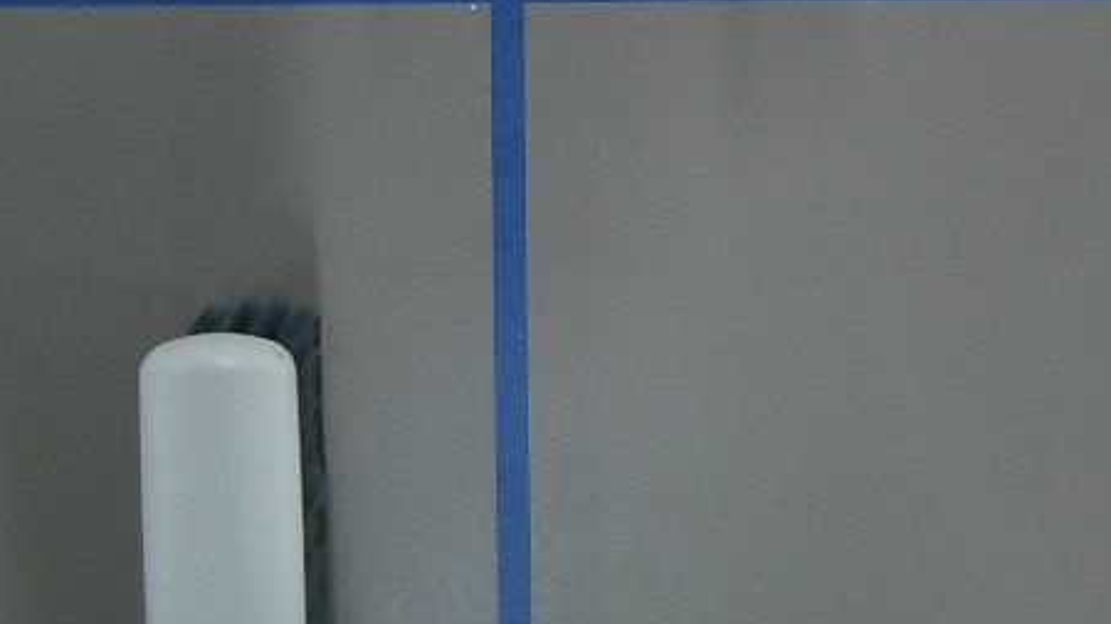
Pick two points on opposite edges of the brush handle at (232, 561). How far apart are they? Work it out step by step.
Actual span ≈ 3.8 cm
Endpoints: (143, 563), (301, 560)
Apparent span = √((301 - 143)² + (563 - 560)²) = 158 px
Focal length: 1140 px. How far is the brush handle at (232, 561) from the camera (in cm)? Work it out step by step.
Depth = focal length × actual span / apparent span = 1140 × 3.8 / 158 = 27.4 cm
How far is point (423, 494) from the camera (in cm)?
33.6
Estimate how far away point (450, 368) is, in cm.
33.5
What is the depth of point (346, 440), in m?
0.334
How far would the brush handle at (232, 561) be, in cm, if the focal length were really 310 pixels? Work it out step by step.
Depth = focal length × actual span / apparent span = 310 × 3.8 / 158 = 7.5 cm
